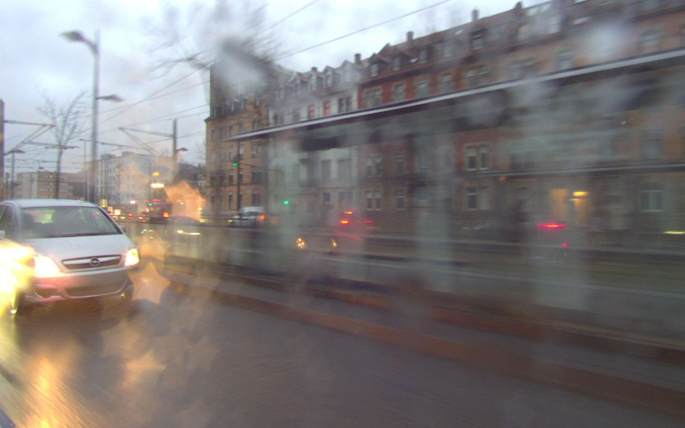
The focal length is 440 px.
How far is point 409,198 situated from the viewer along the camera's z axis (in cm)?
4315

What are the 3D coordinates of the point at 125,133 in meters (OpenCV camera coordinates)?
(-15.20, -5.50, 30.10)

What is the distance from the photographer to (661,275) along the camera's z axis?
3875 mm

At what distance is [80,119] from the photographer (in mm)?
17922

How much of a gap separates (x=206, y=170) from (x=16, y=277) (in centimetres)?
6328

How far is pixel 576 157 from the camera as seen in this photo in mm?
33499

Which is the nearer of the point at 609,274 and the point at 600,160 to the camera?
the point at 609,274

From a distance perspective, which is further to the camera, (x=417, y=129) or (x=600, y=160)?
(x=600, y=160)

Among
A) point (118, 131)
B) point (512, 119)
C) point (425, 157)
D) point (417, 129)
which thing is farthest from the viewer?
point (425, 157)

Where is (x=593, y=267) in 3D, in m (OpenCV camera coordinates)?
(2.38, 0.49, 4.18)

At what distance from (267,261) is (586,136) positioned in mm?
31984

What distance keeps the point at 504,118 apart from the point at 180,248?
262 inches

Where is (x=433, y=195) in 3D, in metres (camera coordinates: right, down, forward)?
(8.67, -1.73, 41.39)

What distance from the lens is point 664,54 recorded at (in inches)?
145

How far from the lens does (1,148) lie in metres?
27.4

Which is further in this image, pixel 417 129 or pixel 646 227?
pixel 417 129

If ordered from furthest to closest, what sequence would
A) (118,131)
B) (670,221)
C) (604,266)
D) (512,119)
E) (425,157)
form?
1. (425,157)
2. (118,131)
3. (512,119)
4. (604,266)
5. (670,221)

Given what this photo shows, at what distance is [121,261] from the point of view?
692 centimetres

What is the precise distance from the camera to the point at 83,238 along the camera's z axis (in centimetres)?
690

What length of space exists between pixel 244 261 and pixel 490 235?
1206 centimetres

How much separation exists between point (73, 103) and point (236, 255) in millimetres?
14143

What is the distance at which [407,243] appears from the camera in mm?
16481

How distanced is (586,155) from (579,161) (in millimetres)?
650
